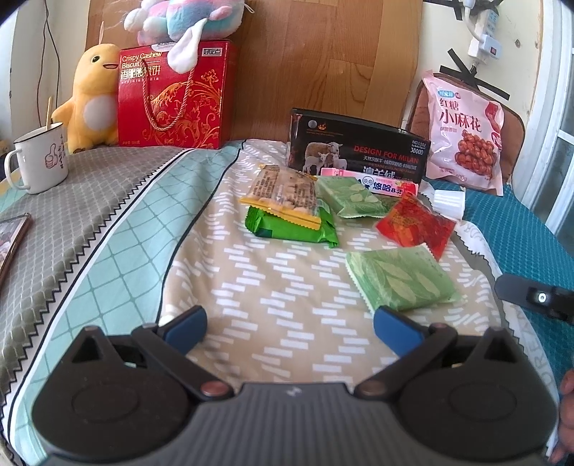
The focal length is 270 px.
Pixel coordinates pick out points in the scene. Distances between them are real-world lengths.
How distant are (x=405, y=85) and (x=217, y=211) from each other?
46.5 centimetres

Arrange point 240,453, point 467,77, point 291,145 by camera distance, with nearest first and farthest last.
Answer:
point 240,453 < point 291,145 < point 467,77

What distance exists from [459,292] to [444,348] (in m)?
0.132

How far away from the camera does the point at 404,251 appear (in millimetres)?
199

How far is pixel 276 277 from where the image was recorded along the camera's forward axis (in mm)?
186

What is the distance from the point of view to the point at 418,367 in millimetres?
66

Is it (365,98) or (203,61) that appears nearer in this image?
(203,61)

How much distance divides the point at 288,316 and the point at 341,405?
0.110 metres

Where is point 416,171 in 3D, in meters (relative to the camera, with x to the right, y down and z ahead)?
(0.178, -0.110, 0.350)

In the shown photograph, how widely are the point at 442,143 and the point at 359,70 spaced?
8.43 inches

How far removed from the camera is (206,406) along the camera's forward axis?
52 millimetres

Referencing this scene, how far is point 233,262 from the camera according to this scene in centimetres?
19.1

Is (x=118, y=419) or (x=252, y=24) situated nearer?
(x=118, y=419)

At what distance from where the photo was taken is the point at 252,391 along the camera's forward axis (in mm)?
59

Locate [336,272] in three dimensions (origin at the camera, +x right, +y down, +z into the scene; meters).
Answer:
(0.032, 0.020, 0.198)

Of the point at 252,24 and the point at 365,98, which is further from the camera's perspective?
the point at 365,98

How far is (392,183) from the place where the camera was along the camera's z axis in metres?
0.323

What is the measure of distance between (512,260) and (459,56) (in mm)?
474

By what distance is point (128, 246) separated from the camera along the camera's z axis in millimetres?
187

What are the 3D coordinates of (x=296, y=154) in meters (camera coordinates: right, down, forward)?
(0.004, -0.120, 0.334)

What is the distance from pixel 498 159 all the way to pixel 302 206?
49.0cm

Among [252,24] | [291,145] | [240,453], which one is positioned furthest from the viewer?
[252,24]

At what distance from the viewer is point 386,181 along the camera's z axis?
32.3 cm
